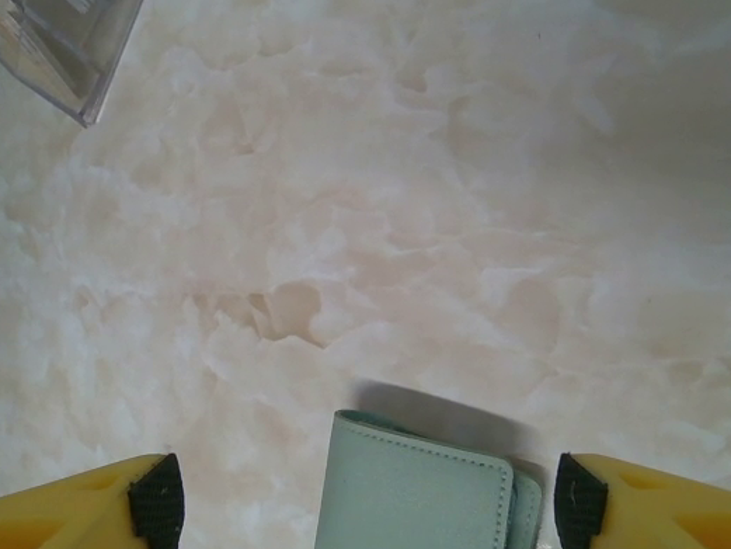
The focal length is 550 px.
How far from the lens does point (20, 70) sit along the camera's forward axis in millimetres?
345

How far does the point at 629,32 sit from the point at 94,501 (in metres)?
0.190

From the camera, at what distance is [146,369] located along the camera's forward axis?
0.953 ft

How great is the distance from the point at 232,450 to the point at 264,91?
0.547ft

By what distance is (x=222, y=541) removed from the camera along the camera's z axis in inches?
10.39

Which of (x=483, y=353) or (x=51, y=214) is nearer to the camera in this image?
(x=483, y=353)

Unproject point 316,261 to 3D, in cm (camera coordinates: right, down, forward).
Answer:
(-2.1, -0.5, 23.5)

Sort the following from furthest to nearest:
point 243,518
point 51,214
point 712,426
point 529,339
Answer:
1. point 51,214
2. point 243,518
3. point 529,339
4. point 712,426

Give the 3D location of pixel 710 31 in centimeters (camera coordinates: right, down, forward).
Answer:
(10.3, -7.2, 16.3)

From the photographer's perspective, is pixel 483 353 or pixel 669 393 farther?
pixel 483 353

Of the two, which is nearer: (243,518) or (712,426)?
(712,426)

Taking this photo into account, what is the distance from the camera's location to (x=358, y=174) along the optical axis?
224 millimetres

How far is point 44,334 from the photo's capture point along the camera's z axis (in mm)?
338

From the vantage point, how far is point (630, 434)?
17.4cm

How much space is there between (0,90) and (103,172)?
0.419ft

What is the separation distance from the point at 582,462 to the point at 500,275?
116 millimetres

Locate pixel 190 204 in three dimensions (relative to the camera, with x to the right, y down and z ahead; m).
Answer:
(-0.087, -0.035, 0.273)

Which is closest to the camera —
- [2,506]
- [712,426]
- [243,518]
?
[2,506]

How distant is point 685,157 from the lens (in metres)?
0.166

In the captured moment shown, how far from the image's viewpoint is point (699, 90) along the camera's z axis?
16.4 centimetres

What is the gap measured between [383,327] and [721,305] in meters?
0.114

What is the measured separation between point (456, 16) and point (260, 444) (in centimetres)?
19.7

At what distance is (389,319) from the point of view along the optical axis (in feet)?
0.714
